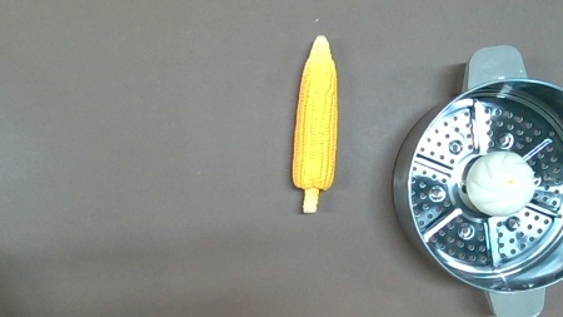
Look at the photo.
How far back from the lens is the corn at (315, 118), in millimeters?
555 millimeters
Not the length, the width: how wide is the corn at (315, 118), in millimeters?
48 millimeters
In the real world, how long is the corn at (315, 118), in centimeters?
20.8 centimeters
